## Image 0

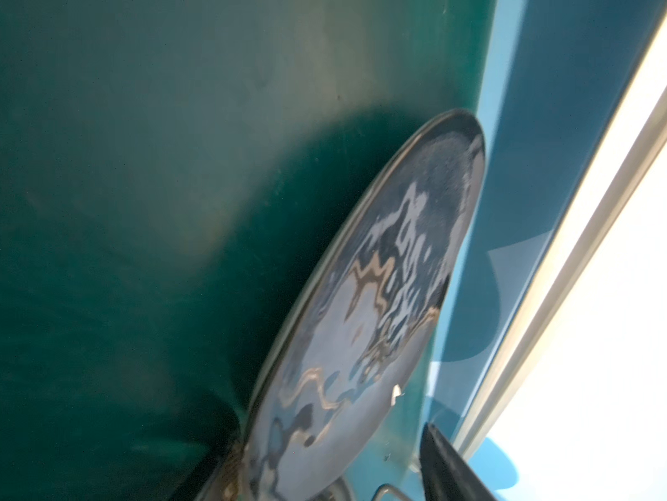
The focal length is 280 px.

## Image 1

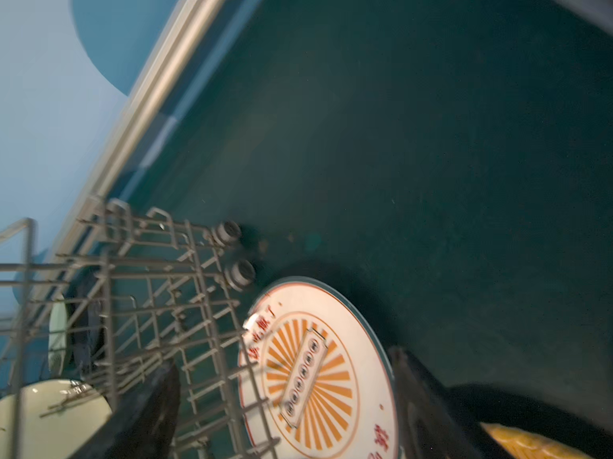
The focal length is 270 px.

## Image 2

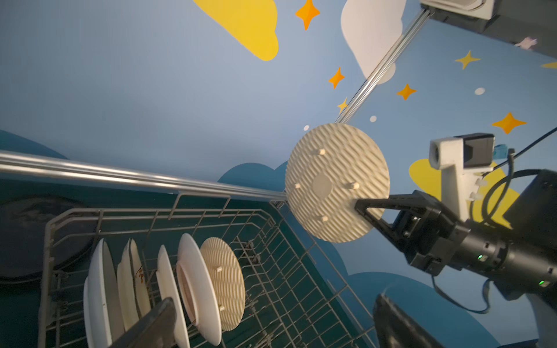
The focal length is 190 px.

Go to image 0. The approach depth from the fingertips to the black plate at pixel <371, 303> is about 2.4 cm.
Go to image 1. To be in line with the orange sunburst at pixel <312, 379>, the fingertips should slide 3.2 cm right.
